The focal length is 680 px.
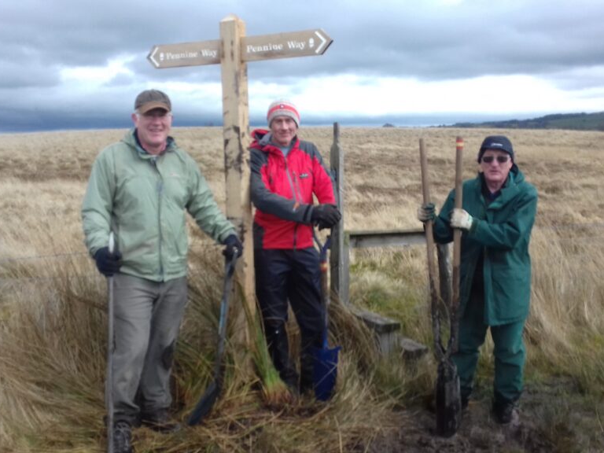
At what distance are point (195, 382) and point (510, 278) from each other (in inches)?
79.8

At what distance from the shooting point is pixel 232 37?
13.7 feet

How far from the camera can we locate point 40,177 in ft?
83.2

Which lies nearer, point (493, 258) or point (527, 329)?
point (493, 258)

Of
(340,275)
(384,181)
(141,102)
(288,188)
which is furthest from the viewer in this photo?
(384,181)

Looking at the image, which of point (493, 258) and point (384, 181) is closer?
point (493, 258)

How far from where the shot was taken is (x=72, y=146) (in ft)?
150

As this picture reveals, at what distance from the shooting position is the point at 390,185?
2197 centimetres

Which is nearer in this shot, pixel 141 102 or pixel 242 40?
pixel 141 102

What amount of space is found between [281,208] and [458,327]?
1.35m

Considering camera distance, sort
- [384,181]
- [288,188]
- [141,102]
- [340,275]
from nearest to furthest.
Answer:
[141,102] → [288,188] → [340,275] → [384,181]

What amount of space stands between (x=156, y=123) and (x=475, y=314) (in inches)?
89.3

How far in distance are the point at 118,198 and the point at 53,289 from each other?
4.67 ft

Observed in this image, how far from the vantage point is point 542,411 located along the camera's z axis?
4.36m

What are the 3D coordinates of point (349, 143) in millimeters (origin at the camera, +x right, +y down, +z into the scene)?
(3026, -5277, 43049)

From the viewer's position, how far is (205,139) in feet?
162

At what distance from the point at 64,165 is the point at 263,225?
28318mm

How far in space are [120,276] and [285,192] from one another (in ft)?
3.78

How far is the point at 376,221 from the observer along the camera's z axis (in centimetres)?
1306

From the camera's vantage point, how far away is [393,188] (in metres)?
21.1

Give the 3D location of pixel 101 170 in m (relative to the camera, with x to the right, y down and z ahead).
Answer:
(-1.03, -0.29, 3.47)

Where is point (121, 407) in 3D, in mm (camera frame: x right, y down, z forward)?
(-981, 985, 3684)

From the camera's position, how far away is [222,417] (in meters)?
3.98
